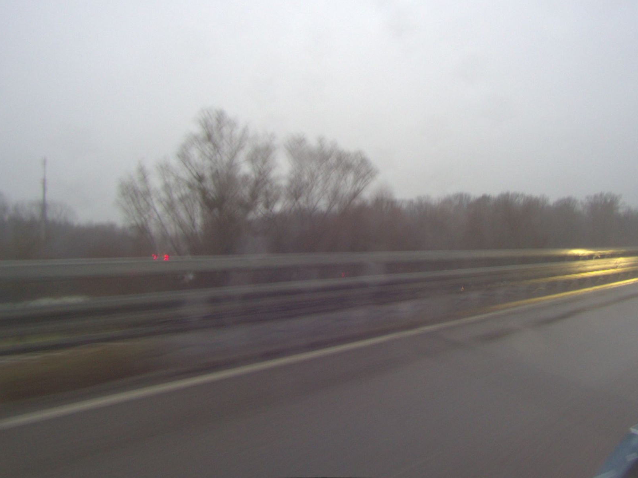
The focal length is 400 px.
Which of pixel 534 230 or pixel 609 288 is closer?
pixel 609 288

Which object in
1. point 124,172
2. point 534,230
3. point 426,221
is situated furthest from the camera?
point 124,172

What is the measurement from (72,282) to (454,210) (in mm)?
35061

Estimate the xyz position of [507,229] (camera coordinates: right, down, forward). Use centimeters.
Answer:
(1475, -75, 3070)

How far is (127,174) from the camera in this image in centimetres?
4823

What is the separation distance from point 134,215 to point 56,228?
26757 millimetres

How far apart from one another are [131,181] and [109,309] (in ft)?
71.6

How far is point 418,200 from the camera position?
3733 cm

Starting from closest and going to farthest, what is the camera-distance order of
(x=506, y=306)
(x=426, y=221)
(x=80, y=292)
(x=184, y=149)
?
1. (x=80, y=292)
2. (x=506, y=306)
3. (x=426, y=221)
4. (x=184, y=149)

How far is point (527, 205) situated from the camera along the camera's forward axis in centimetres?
3087

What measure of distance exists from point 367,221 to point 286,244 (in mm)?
22405

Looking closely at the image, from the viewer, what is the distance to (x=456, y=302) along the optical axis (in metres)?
8.95

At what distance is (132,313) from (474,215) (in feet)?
106

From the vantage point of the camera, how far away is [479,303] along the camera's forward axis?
878cm

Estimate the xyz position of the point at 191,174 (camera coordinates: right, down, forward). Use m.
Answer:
(-14.24, -6.95, 44.36)

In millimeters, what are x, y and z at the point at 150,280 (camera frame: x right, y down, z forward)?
(-2054, 488, 4880)

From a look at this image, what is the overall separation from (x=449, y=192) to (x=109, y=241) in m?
36.3

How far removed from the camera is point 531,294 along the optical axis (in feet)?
33.7

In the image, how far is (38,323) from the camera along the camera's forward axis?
1802 inches

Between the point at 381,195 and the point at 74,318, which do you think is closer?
the point at 381,195

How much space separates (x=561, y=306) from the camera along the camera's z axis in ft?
28.8

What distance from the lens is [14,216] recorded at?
89.9 ft

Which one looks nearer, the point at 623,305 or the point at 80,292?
the point at 80,292
